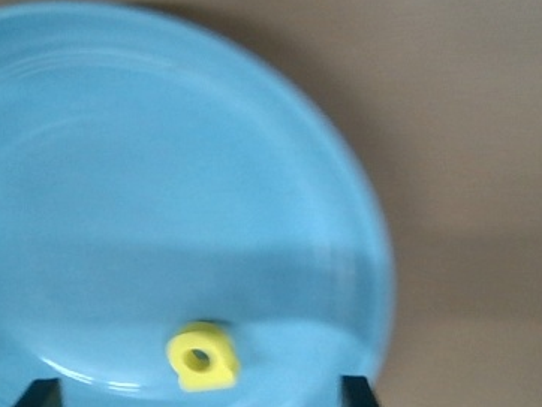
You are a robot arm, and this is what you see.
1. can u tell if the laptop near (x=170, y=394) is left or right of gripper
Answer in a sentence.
This image doesn't seem to have a laptop in it.
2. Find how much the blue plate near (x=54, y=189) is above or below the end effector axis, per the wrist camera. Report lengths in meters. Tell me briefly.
Just 0.055 m up.
